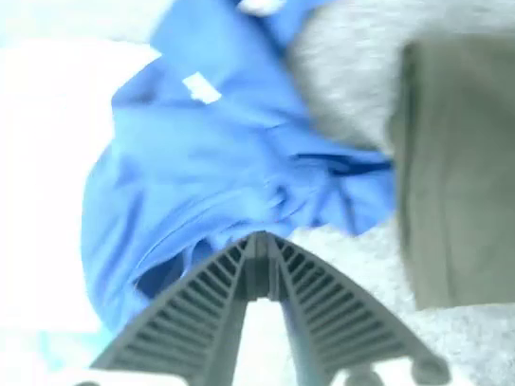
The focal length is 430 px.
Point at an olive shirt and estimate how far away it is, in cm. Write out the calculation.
Pixel: (503, 160)
Opposite edges: (491, 33), (497, 303)
Apparent size = √((497 - 491)² + (303 - 33)²) = 270 px
True size ≈ 16.2 cm
Distance from the camera = focal length · true size / apparent size = 430 · 16.2 / 270 = 25.8 cm
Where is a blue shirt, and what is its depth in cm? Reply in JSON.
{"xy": [229, 132], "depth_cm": 24.4}
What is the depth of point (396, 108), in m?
0.265
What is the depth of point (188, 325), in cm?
9.0
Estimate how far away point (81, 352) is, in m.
0.278
